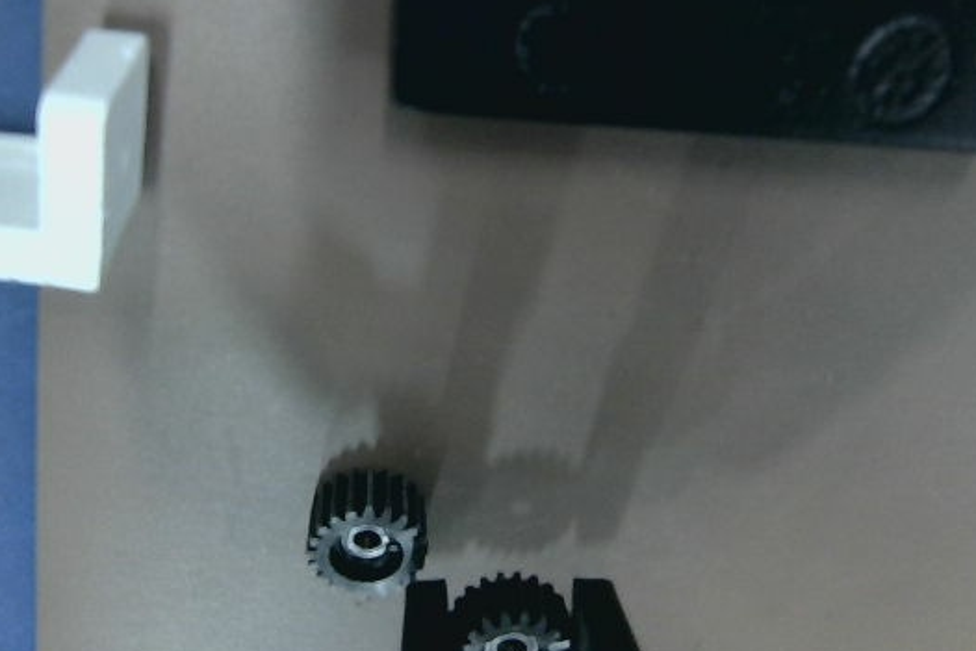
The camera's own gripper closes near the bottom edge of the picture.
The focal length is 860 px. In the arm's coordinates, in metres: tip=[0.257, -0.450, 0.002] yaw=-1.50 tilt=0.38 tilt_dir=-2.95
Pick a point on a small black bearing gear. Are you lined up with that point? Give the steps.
Small black bearing gear: pixel (511, 648)
Going straight down, the gripper lands at: (509, 632)
Error right in the picture ~ -0.001 m
Error up in the picture ~ 0.005 m
Picture right, in the arm's axes = (cos(yaw), sin(yaw)) = (cos(-1.50), sin(-1.50)) = (0.071, -0.997)
Picture up, in the arm's axes = (-sin(yaw), cos(yaw)) = (0.997, 0.071)
Move = error right * picture right + error up * picture up = -0.001 * (0.071, -0.997) + 0.005 * (0.997, 0.071) = (0.005, 0.001) m
Target = tip + move = (0.257, -0.450) + (0.005, 0.001) = (0.262, -0.449) m
Distance to move = sqrt(0.005**2 + 0.001**2) = 0.005 m
Lined up (within 0.02 m)? 0.005 < 0.02, so yes
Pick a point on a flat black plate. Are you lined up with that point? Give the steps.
Flat black plate: pixel (717, 4)
Going straight down, the gripper lands at: (509, 632)
Error right in the picture ~ 0.024 m
Error up in the picture ~ 0.110 m
Picture right, in the arm's axes = (cos(yaw), sin(yaw)) = (cos(-1.50), sin(-1.50)) = (0.071, -0.997)
Picture up, in the arm's axes = (-sin(yaw), cos(yaw)) = (0.997, 0.071)
Move = error right * picture right + error up * picture up = 0.024 * (0.071, -0.997) + 0.110 * (0.997, 0.071) = (0.111, -0.016) m
Target = tip + move = (0.257, -0.450) + (0.111, -0.016) = (0.368, -0.466) m
Distance to move = sqrt(0.111**2 + (-0.016)**2) = 0.112 m
Lined up (within 0.02 m)? 0.112 >= 0.02, so no
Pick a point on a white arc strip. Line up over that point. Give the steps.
White arc strip: pixel (86, 154)
Going straight down, the gripper lands at: (509, 632)
Error right in the picture ~ -0.050 m
Error up in the picture ~ 0.099 m
Picture right, in the arm's axes = (cos(yaw), sin(yaw)) = (cos(-1.50), sin(-1.50)) = (0.071, -0.997)
Picture up, in the arm's axes = (-sin(yaw), cos(yaw)) = (0.997, 0.071)
Move = error right * picture right + error up * picture up = -0.050 * (0.071, -0.997) + 0.099 * (0.997, 0.071) = (0.095, 0.057) m
Target = tip + move = (0.257, -0.450) + (0.095, 0.057) = (0.352, -0.393) m
Distance to move = sqrt(0.095**2 + 0.057**2) = 0.111 m
Already lined up (within 0.02 m)? 0.111 >= 0.02, so no
